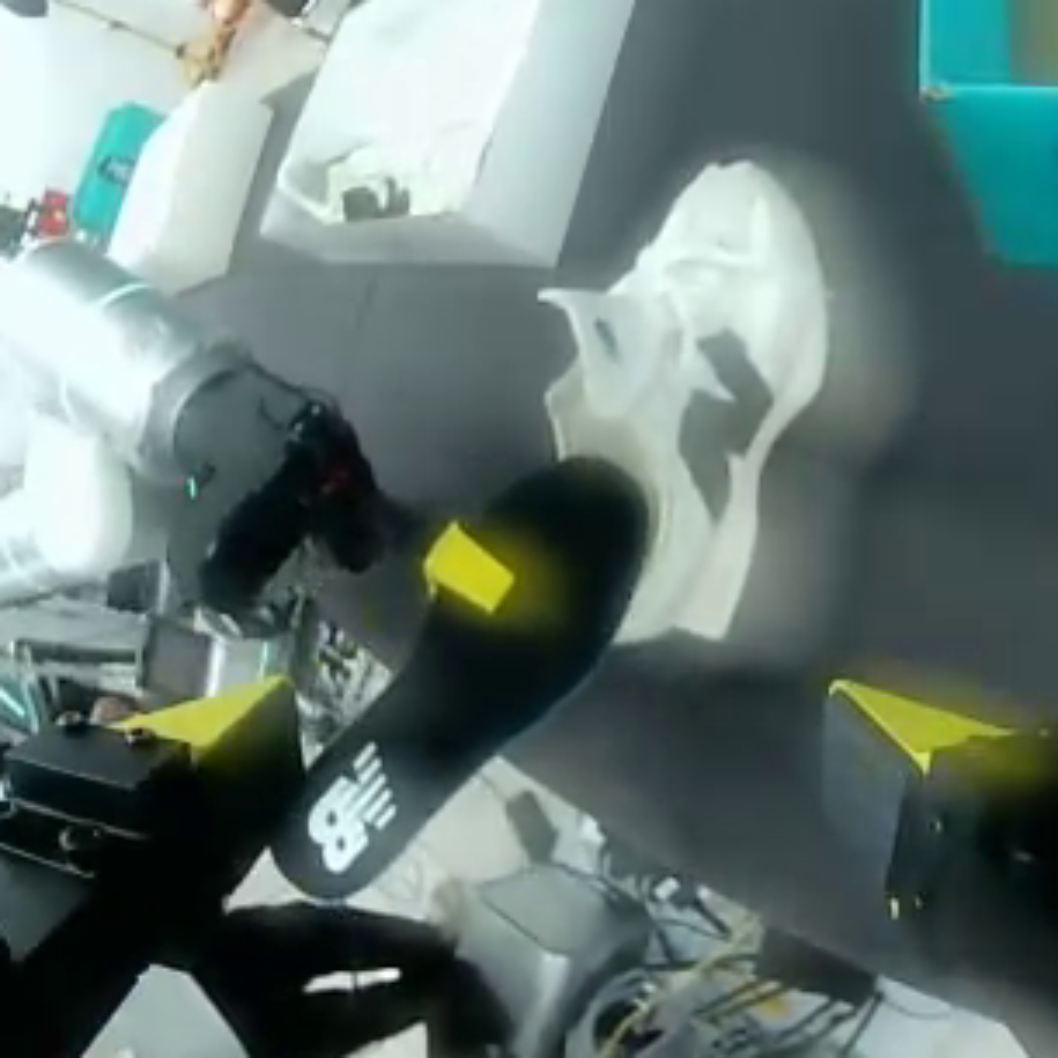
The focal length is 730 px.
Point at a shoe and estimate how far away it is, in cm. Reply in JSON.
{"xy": [705, 352], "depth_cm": 37.2}
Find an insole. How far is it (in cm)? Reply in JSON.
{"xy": [480, 678], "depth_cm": 31.0}
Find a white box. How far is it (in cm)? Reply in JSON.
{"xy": [459, 91], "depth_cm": 67.3}
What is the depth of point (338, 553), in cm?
37.2
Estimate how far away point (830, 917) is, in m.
0.32
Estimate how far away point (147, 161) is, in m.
1.14
